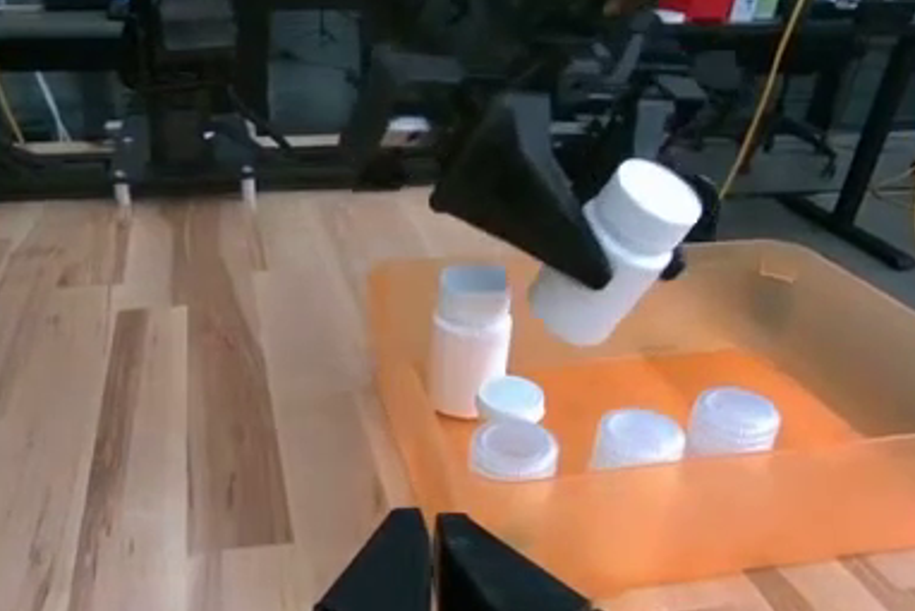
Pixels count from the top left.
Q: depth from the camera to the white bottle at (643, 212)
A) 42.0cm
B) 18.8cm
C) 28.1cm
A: C
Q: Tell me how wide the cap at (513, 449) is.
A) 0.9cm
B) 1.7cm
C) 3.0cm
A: C
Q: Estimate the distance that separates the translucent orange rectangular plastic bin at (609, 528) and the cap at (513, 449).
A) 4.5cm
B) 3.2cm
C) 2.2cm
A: A
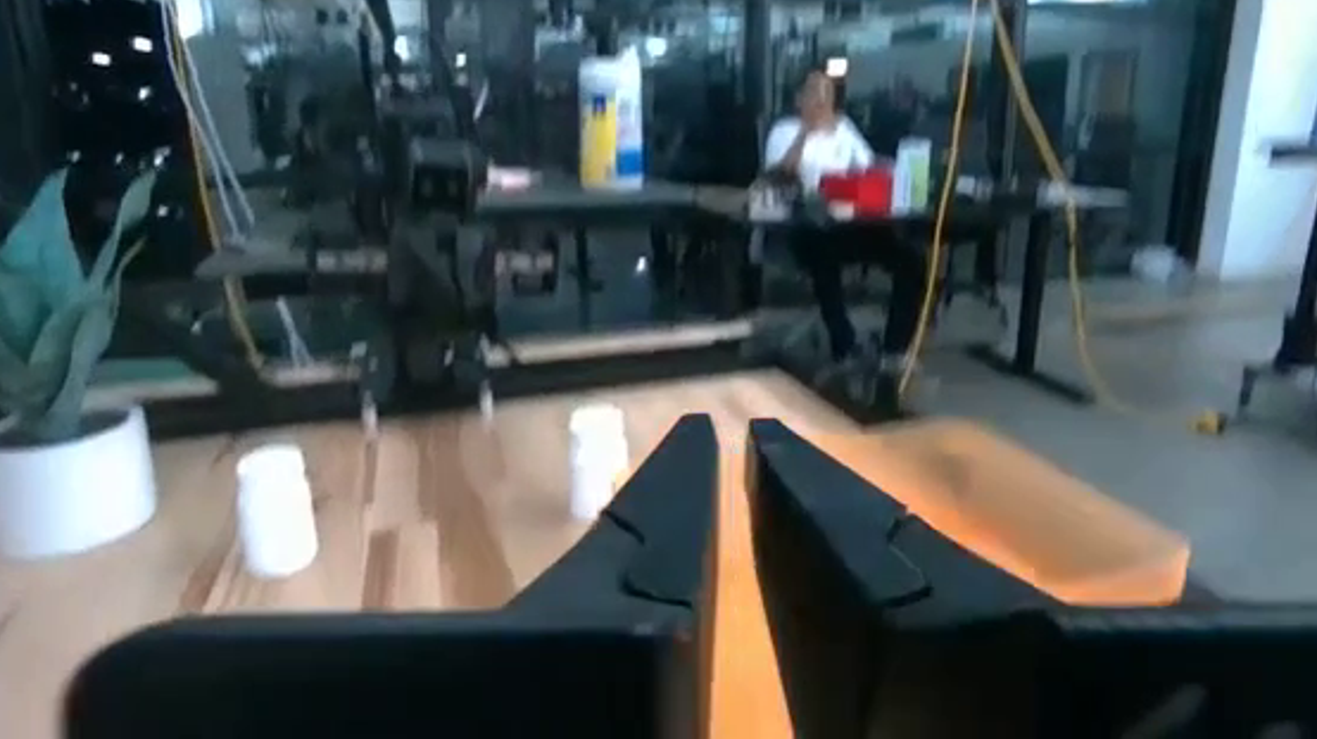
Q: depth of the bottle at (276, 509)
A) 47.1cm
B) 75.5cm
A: A
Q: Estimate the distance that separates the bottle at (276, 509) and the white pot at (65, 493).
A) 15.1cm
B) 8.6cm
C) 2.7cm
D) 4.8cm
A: A
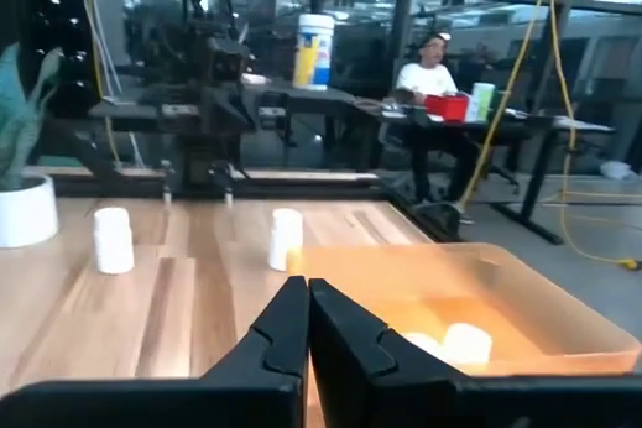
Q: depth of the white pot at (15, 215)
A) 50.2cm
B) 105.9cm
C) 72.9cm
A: A
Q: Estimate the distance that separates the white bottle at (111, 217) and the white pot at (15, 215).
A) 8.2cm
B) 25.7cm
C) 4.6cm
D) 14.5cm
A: D
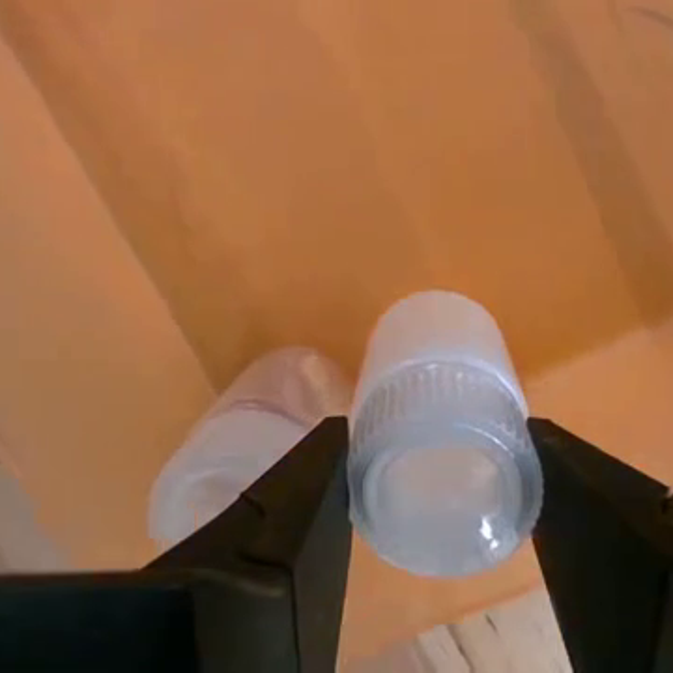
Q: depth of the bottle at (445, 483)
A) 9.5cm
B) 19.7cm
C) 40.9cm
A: A
